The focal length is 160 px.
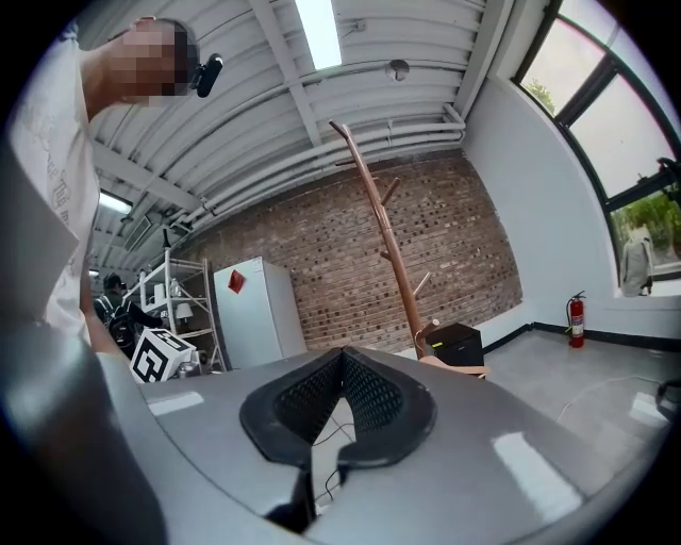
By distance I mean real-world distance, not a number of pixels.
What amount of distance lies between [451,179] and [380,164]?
90.8 cm

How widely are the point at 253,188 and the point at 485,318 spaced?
3.003 metres

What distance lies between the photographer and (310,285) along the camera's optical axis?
1.680m

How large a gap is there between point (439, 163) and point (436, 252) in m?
1.206

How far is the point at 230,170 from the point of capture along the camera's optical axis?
1601mm

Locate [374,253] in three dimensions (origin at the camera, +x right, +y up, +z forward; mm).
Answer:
(313, 140, 1632)

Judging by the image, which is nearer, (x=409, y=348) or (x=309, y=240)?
(x=409, y=348)

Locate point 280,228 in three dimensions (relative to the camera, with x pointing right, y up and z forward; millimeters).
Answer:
(-756, 468, 1816)

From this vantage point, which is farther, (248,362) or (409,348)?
(409,348)

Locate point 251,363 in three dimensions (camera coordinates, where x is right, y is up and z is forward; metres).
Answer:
(-0.713, -0.746, 1.036)

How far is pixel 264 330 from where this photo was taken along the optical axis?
1061 millimetres

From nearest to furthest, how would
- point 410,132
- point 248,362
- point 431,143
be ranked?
point 248,362 → point 410,132 → point 431,143

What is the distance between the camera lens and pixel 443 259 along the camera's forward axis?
1.528 m

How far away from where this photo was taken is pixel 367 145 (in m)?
1.466

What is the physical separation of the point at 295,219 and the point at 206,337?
80.16 inches

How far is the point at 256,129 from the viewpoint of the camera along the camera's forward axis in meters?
1.233

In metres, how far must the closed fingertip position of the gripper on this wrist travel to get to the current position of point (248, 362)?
1.373

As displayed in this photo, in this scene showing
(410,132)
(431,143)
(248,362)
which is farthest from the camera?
(431,143)

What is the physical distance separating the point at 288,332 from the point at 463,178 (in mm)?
2609

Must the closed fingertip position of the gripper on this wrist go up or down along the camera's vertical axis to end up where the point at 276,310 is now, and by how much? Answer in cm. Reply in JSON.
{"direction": "down", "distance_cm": 28.0}

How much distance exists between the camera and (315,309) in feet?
5.388

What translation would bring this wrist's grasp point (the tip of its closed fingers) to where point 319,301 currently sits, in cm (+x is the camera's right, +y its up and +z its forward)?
(-24.3, -30.6, 153.9)

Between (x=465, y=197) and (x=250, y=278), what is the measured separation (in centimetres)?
239.8

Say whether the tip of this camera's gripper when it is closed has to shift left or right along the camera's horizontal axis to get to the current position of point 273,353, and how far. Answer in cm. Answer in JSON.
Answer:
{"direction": "left", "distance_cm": 50.0}

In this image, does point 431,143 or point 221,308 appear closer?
point 221,308

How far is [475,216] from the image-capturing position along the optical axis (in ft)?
4.992

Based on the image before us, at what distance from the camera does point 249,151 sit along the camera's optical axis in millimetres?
1462
